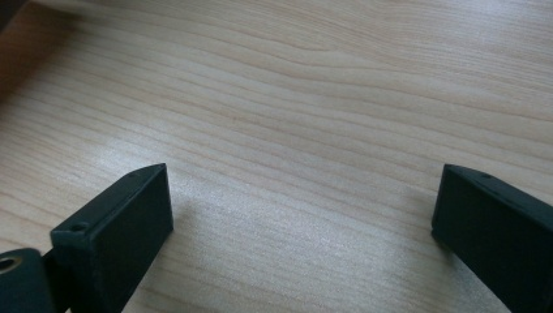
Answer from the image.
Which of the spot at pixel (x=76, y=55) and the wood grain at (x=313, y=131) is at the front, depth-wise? The wood grain at (x=313, y=131)
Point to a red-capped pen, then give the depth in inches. I can't spot any red-capped pen.
